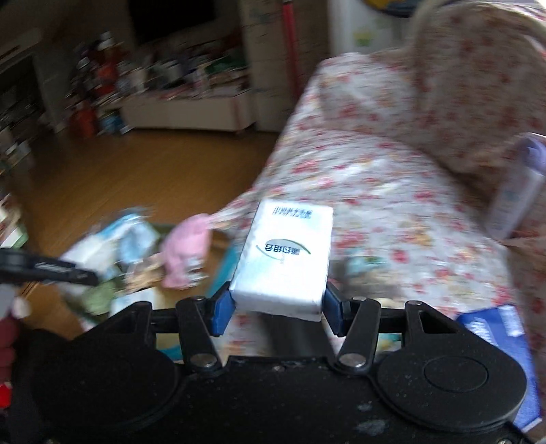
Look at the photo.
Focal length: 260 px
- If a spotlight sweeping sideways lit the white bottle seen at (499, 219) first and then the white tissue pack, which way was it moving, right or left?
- left
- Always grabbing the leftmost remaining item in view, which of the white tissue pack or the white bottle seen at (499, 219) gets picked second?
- the white bottle
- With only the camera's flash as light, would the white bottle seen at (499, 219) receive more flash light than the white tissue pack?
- no
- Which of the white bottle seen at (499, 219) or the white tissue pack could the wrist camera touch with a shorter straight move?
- the white tissue pack
